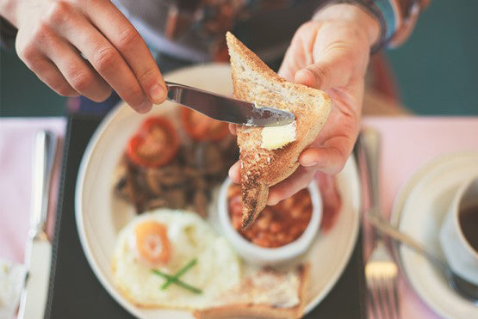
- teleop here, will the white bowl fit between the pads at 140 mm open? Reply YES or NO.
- YES
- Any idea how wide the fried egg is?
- Around 110 mm
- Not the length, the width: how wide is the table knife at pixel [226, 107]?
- Around 17 mm
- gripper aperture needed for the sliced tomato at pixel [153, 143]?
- Around 49 mm
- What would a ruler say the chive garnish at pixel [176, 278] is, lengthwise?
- Around 44 mm
